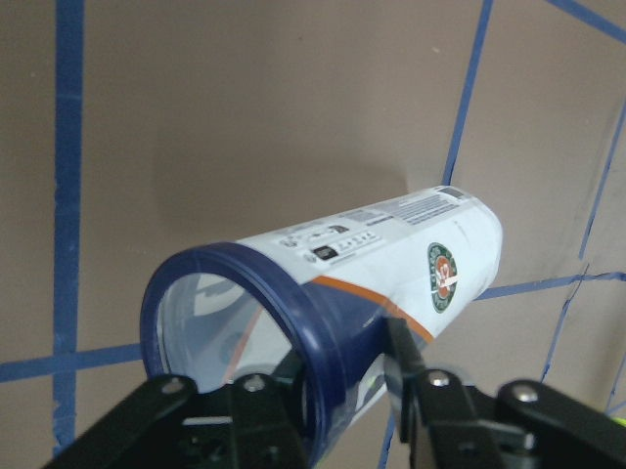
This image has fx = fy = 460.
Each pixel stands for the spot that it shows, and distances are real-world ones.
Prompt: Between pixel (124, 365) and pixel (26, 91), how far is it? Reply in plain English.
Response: Approximately 13.5 cm.

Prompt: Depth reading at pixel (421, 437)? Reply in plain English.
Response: Its depth is about 9.5 cm.

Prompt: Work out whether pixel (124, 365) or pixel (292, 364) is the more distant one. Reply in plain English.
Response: My answer is pixel (124, 365).

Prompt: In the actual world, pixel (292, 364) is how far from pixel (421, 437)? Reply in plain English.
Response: Looks like 4.1 cm.

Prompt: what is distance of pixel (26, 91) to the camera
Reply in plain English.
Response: Its depth is about 17.4 cm.

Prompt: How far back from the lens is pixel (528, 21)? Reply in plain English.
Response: I'd estimate 32.8 cm.

